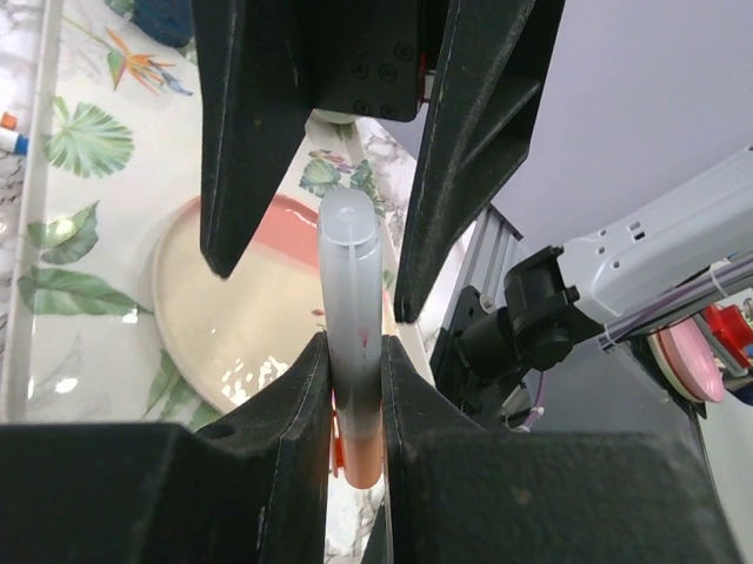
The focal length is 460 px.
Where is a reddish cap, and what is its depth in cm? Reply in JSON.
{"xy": [362, 452], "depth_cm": 15.1}
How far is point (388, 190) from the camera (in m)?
0.562
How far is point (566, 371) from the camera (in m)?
0.615
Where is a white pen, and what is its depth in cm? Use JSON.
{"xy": [348, 276], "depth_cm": 9.8}
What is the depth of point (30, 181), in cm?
27.7
